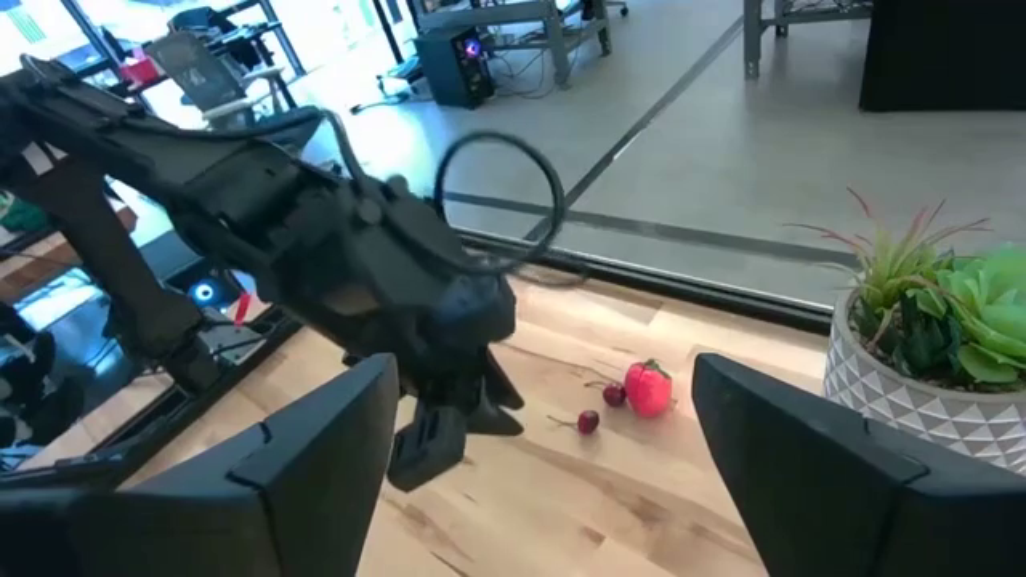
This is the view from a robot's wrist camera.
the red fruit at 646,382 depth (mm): 477
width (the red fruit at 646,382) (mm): 47
